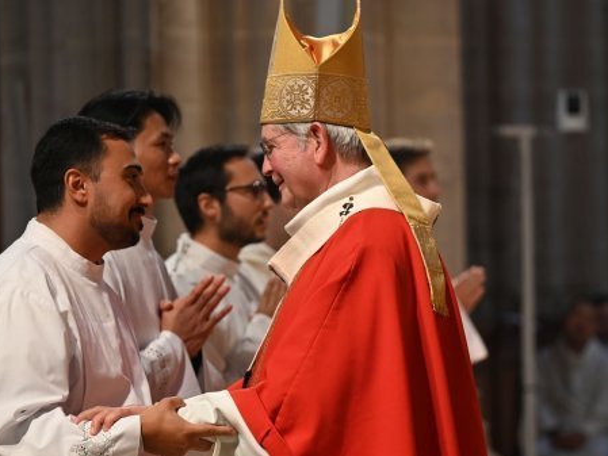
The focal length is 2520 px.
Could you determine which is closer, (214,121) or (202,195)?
(202,195)

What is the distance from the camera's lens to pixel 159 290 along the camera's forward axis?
7.63 meters

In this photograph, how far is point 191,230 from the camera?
29.5 feet

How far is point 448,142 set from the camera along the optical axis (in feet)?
41.7

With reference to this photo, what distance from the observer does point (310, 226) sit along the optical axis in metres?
6.23

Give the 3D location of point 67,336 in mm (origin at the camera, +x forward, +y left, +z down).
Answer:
(6053, 569, 260)

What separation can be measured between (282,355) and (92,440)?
1.59 feet

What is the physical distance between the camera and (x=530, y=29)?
2018 centimetres

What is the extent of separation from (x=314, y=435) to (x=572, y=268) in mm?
14465

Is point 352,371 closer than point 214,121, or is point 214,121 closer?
point 352,371

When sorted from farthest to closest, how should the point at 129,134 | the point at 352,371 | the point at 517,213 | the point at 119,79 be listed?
the point at 517,213 → the point at 119,79 → the point at 129,134 → the point at 352,371

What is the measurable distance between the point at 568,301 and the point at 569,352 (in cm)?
289

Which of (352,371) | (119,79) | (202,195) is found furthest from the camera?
(119,79)

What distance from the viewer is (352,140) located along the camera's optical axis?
629 cm

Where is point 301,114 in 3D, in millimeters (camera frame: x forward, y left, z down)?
(6301, 7, -285)

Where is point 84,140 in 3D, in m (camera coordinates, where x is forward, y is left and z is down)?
(6.41, 0.56, -0.22)

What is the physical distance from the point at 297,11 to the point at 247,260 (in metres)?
2.11

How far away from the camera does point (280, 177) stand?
6313 mm

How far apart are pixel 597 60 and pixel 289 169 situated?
14396 millimetres

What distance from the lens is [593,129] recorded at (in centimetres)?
2028

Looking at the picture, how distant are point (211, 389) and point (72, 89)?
3.73 metres

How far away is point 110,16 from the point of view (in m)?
11.5

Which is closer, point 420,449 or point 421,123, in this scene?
point 420,449
